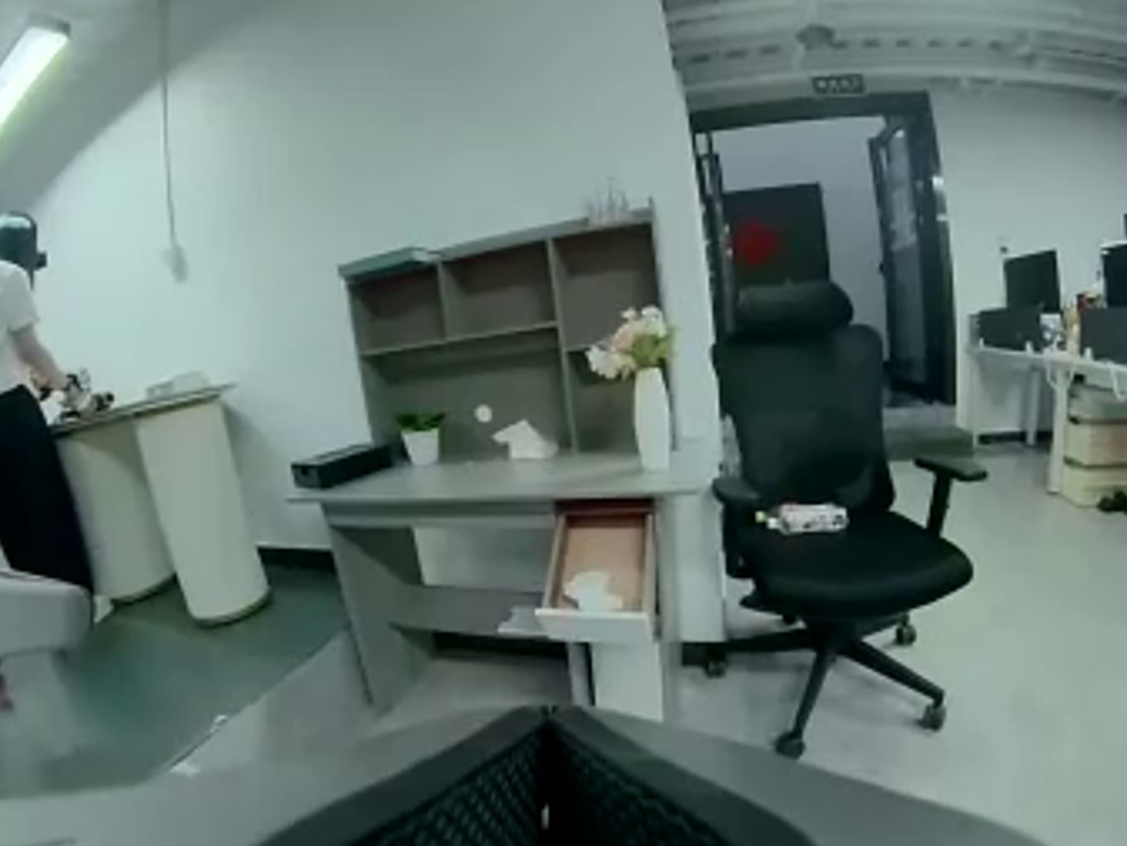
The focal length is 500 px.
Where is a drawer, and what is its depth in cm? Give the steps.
Location: (596, 540)
Edges: (550, 576), (653, 576)
Size in pixels = 653 - 550 = 103 px
Actual size: about 20.5 cm
Depth = focal length * actual size / size in pixels = 500 * 20.5 / 103 = 99.5 cm
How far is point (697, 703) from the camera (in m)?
1.30
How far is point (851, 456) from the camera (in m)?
1.35
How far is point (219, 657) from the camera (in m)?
1.22
